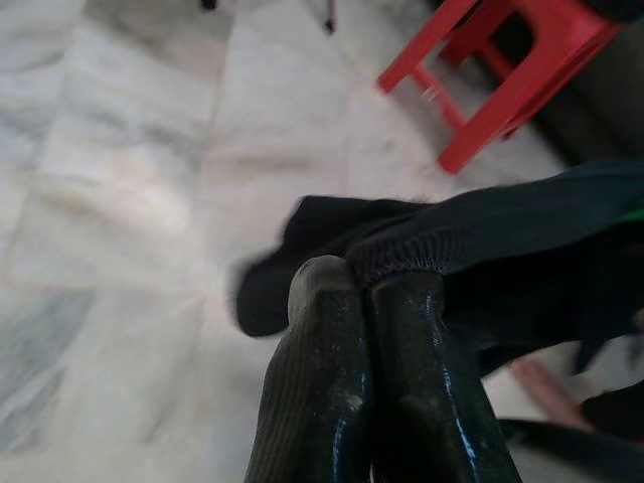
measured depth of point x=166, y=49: 90.3 cm.
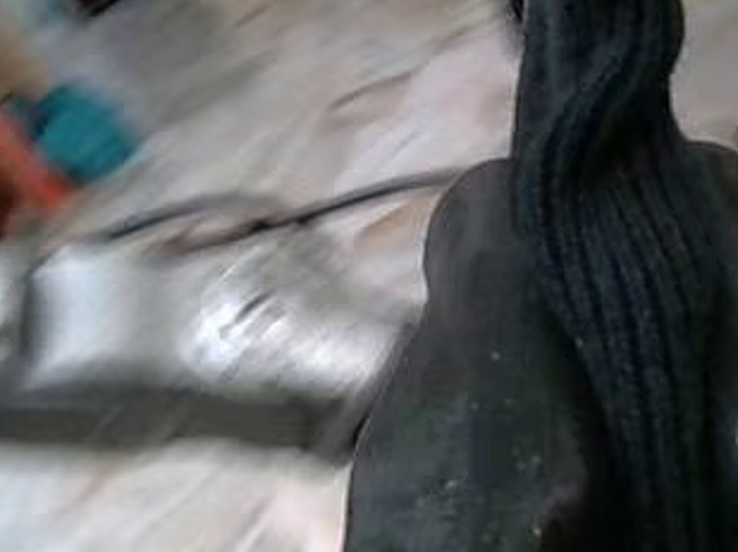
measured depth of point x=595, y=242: 6.5 cm.
